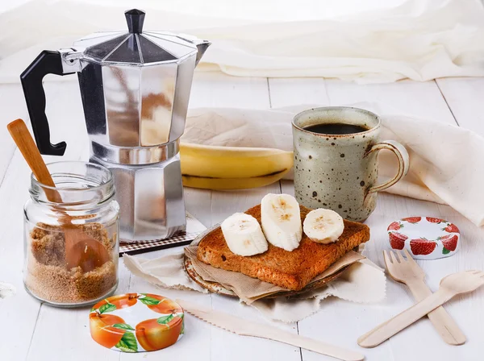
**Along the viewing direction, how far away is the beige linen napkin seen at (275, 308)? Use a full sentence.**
Relative to the camera, the beige linen napkin seen at (275, 308) sits at a depth of 97.5 centimetres.

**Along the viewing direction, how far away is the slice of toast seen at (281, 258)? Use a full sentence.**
Relative to the camera, the slice of toast seen at (281, 258) sits at a depth of 99.4 centimetres.

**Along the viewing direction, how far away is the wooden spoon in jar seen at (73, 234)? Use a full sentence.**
Relative to the camera, the wooden spoon in jar seen at (73, 234) sits at a depth of 96.5 centimetres.

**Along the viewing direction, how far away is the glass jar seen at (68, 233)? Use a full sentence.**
Relative to the camera, the glass jar seen at (68, 233) sits at a depth of 96.5 centimetres.

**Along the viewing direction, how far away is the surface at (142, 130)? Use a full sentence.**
Relative to the camera, the surface at (142, 130) sits at a depth of 104.0 centimetres.

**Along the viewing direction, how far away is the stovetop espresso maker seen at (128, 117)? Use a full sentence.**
Relative to the camera, the stovetop espresso maker seen at (128, 117) sits at a depth of 103.1 centimetres.

